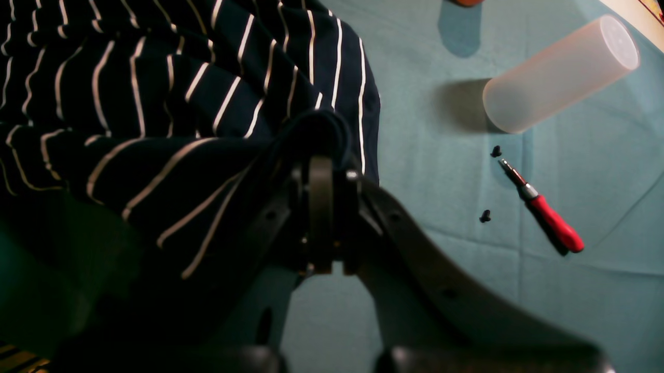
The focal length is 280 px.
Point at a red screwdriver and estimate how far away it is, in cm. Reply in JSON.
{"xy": [549, 217], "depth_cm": 35.8}
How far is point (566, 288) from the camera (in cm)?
35.6
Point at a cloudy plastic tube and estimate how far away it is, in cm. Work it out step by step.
Location: (557, 75)
Endpoints: (544, 48), (574, 103)
Span in pixels = sqrt((574 - 544)^2 + (103 - 48)^2) = 63 px
Actual span ≈ 6.9 cm
Distance = focal length * actual span / span in pixels = 280 * 6.9 / 63 = 30.7 cm
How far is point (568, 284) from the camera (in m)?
0.36
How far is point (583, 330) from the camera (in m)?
0.35
